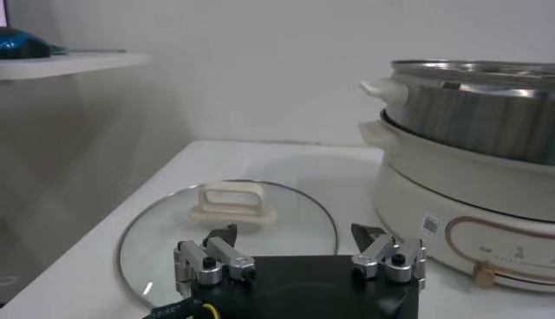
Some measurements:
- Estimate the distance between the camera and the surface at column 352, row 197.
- about 48.7 cm
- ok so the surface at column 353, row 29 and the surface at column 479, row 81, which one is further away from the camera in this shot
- the surface at column 353, row 29
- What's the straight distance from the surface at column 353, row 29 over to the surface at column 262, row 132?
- about 31.4 cm
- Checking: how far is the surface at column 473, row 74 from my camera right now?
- about 25.7 cm
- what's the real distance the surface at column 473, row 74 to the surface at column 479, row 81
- about 1.0 cm
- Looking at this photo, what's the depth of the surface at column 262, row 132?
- about 72.5 cm
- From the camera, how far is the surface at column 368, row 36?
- about 62.2 cm
